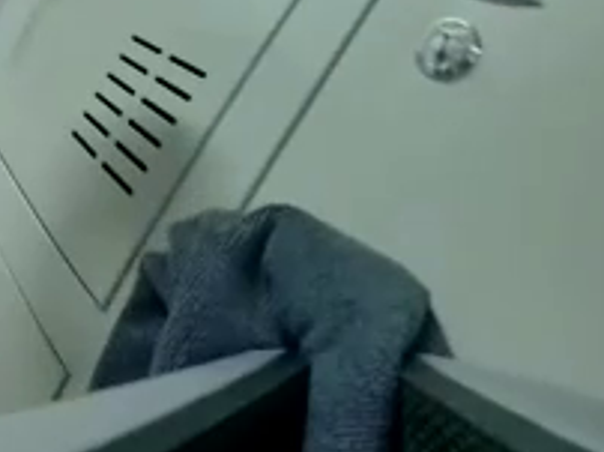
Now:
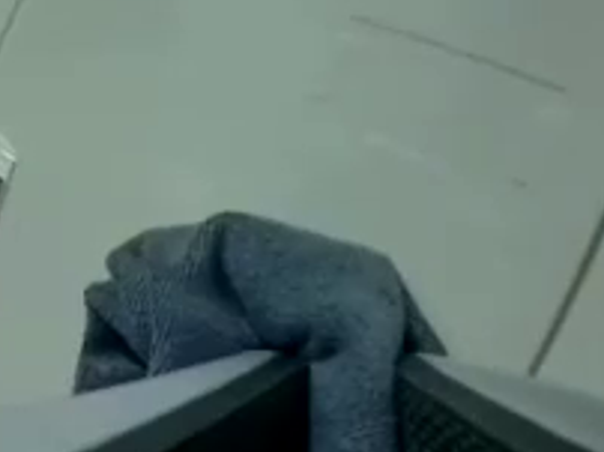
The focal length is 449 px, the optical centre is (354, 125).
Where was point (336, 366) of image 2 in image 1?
on the gripper
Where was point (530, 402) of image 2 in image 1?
on the gripper
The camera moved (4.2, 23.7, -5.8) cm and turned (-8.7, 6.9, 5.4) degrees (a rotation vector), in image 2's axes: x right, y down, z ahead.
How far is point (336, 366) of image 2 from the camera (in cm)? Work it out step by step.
Match in image 1: it moves with the camera, so can't triangulate
Depth by eye ≈ 10.0 cm
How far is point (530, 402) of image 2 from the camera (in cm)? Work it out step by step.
Match in image 1: it moves with the camera, so can't triangulate
Depth by eye ≈ 7.7 cm
